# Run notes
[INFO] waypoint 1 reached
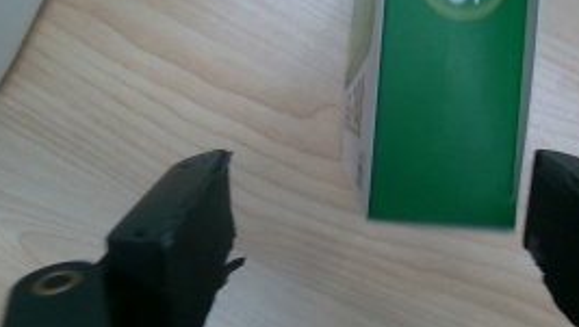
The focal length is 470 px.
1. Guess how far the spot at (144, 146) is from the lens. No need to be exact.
Around 24 cm.
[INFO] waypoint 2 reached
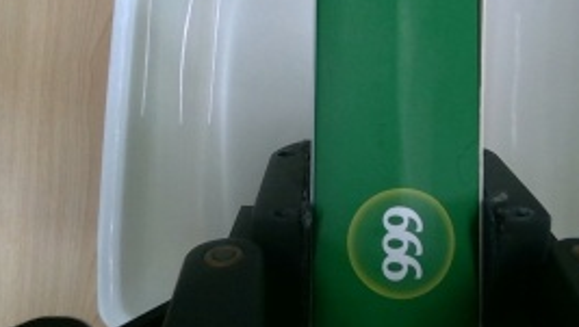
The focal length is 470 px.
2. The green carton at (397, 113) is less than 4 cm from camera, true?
No.
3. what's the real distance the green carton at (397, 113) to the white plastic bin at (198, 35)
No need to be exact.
Around 22 cm.
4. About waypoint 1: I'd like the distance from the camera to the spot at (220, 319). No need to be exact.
Around 24 cm.
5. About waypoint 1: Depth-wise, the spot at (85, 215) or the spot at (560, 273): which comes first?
The spot at (560, 273).
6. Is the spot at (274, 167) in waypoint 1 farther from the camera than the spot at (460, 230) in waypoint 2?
Yes.
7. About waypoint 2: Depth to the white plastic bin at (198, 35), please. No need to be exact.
Around 28 cm.
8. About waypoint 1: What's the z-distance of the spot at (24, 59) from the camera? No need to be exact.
Around 24 cm.
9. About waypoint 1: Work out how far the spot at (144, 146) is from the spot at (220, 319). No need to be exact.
Around 9 cm.
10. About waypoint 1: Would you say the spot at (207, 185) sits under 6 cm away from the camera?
No.
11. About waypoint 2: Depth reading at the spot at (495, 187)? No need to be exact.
Around 8 cm.
